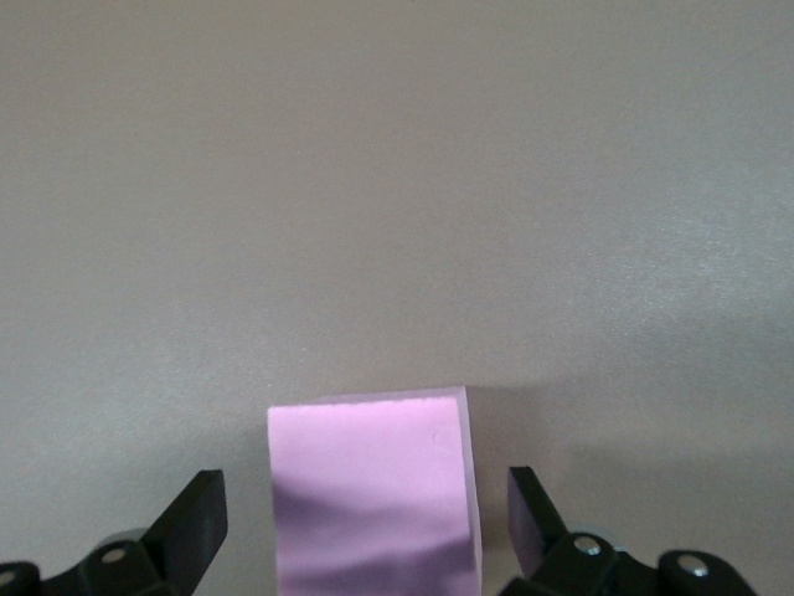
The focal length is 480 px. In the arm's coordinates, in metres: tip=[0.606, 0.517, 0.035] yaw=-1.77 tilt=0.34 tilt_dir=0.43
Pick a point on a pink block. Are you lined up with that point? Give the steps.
Pink block: pixel (374, 471)
Going straight down, the gripper lands at: (368, 474)
Gap right in the image ≈ 0.009 m
Gap up in the image ≈ 0.006 m
Image right, in the arm's axes = (cos(yaw), sin(yaw)) = (cos(-1.77), sin(-1.77)) = (-0.198, -0.980)
Image up, in the arm's axes = (-sin(yaw), cos(yaw)) = (0.980, -0.198)
Move = gap right × image right + gap up × image up = 0.009 × (-0.198, -0.980) + 0.006 × (0.980, -0.198) = (0.004, -0.010) m
Target = tip + move = (0.606, 0.517) + (0.004, -0.010) = (0.610, 0.507) m
Length of the move = √(0.004² + (-0.010)²) = 0.011 m
Lined up (within 0.02 m)? 0.011 < 0.02, so yes
